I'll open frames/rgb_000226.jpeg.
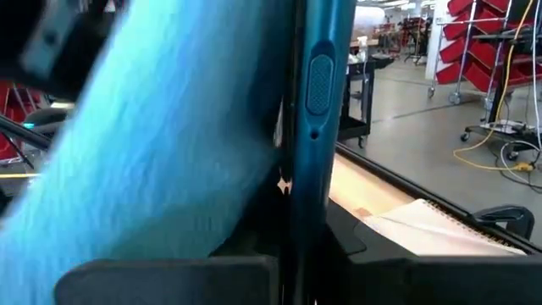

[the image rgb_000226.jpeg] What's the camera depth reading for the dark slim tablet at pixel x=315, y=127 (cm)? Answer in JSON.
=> {"result_cm": 6.2}
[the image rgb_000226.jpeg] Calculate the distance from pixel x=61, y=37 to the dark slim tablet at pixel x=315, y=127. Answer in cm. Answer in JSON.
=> {"result_cm": 10.6}
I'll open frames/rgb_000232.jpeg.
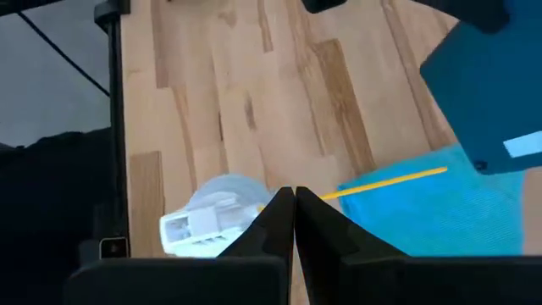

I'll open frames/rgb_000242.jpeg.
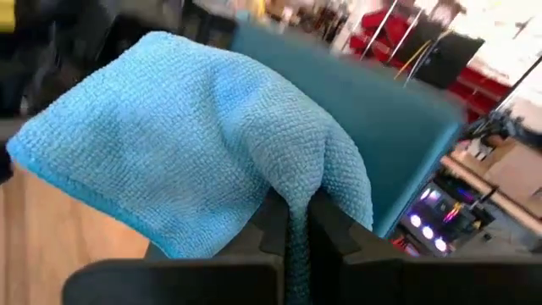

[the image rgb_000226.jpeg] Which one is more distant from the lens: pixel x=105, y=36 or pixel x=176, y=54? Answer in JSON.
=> {"result": "pixel x=105, y=36"}
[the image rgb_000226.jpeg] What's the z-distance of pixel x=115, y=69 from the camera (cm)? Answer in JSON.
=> {"result_cm": 6.2}
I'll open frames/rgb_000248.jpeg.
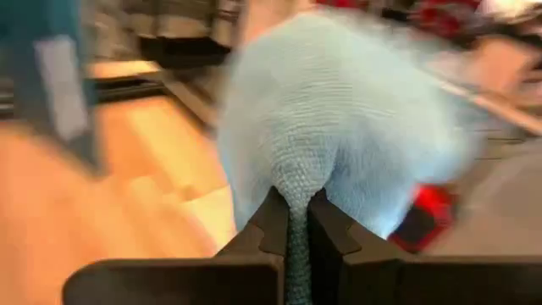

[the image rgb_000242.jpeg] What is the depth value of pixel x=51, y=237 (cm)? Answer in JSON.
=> {"result_cm": 30.9}
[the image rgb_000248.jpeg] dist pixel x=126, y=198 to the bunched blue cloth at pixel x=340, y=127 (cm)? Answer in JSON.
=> {"result_cm": 37.7}
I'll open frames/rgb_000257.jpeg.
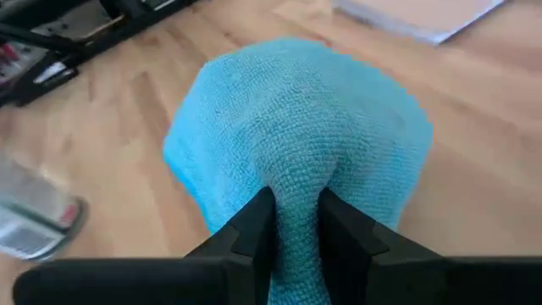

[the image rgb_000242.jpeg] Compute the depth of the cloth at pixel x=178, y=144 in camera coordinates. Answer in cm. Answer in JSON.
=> {"result_cm": 10.9}
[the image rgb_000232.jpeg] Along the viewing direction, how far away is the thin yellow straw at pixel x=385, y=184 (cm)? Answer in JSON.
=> {"result_cm": 30.6}
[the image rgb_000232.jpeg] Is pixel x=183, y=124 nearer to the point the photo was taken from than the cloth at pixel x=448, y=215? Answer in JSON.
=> {"result": false}
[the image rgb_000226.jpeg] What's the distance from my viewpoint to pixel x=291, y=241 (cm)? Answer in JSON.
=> {"result_cm": 7.1}
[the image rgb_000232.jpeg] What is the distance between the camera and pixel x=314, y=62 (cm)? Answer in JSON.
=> {"result_cm": 35.7}
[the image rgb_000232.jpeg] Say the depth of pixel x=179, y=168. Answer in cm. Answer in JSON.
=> {"result_cm": 34.4}
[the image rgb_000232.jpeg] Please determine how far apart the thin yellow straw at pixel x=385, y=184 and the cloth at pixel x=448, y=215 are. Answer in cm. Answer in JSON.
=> {"result_cm": 7.1}
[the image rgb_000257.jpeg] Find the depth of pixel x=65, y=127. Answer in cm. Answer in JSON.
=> {"result_cm": 40.7}
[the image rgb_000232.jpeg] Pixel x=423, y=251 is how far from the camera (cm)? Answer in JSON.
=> {"result_cm": 28.5}
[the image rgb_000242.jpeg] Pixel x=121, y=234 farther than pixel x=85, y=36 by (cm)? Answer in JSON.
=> {"result_cm": 19.4}
